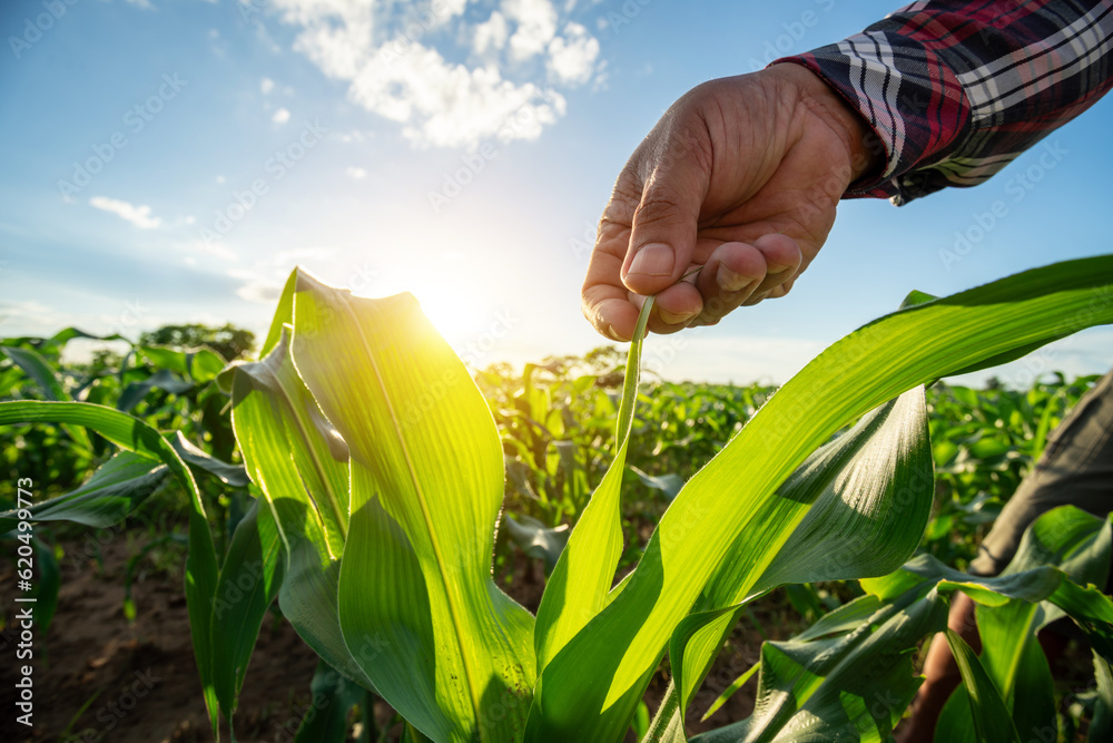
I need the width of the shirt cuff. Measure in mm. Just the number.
90
